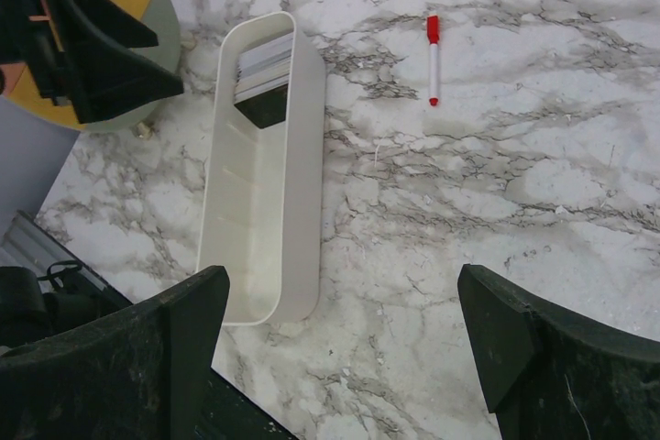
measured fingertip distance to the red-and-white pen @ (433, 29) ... 0.38 meters.
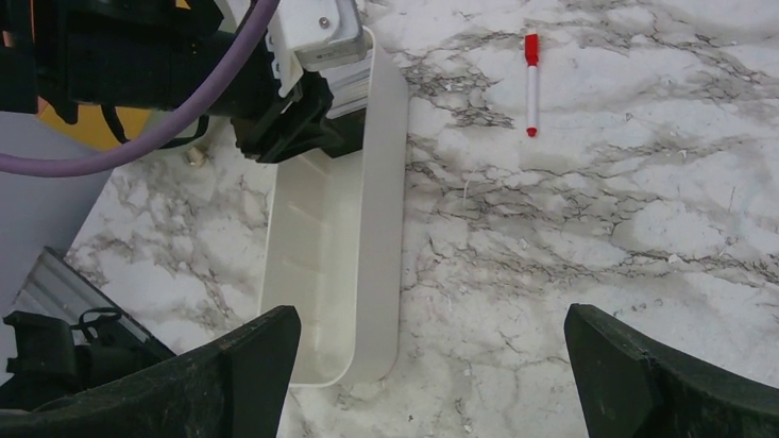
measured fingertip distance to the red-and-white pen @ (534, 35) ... 0.38 meters.
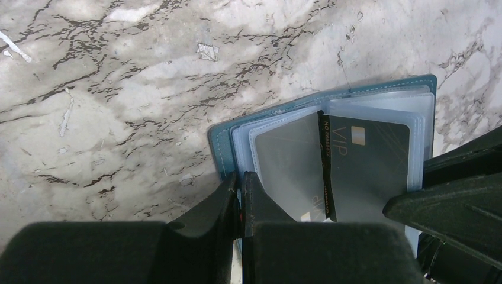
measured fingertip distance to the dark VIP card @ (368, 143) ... 0.08 meters.
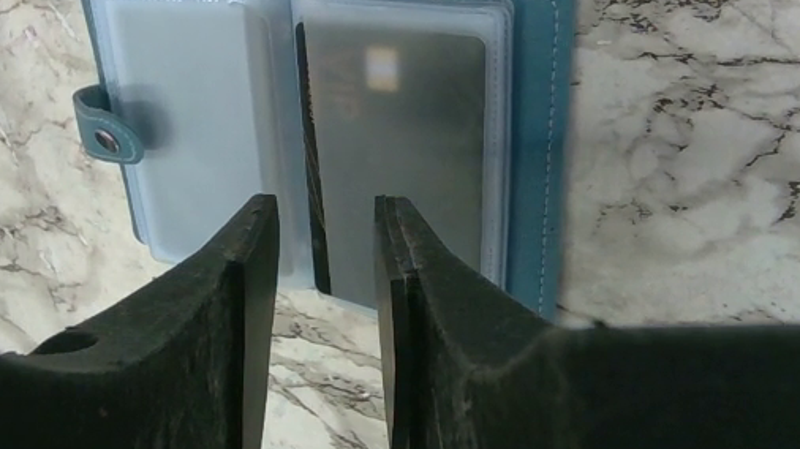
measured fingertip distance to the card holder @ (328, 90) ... 0.04 meters.
